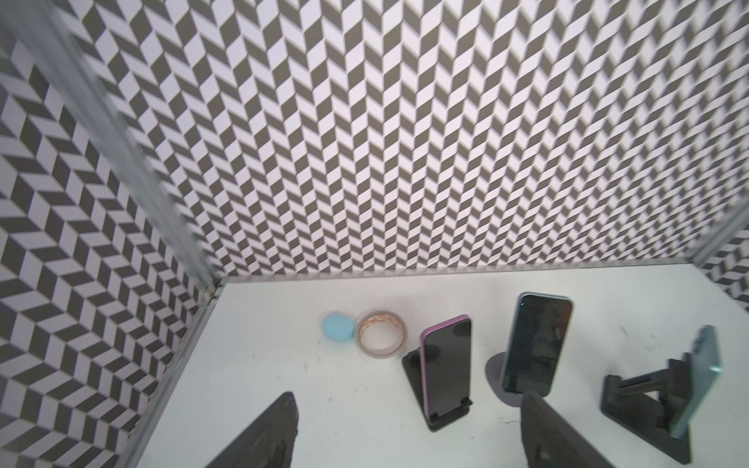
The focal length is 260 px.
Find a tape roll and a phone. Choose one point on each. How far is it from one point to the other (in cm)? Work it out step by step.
Tape roll: at (380, 328), depth: about 49.3 cm
Phone: at (544, 311), depth: about 35.0 cm
Difference across the image: about 23.6 cm
Depth difference = 49.3 - 35.0 = 14.3 cm
Straight-line distance = sqrt(difference across the image^2 + depth difference^2) = sqrt(23.6^2 + 14.3^2) = 27.6 cm
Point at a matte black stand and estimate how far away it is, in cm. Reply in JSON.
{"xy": [643, 415], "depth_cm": 40.4}
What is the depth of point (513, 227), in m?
0.57
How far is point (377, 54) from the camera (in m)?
0.35
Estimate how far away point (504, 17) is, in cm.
34.0
